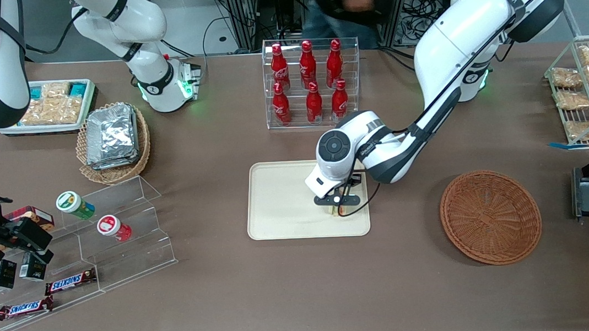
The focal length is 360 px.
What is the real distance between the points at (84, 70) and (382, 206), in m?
1.242
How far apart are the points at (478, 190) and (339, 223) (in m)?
0.440
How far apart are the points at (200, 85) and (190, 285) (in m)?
0.728
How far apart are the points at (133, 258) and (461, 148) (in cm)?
109.4
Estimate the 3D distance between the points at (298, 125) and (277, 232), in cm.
38.5
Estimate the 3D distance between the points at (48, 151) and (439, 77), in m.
1.287
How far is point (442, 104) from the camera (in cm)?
69.5
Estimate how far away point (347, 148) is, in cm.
75.0
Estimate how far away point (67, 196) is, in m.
0.922
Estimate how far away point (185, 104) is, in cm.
131.0
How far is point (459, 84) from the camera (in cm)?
68.8
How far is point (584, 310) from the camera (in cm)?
98.7
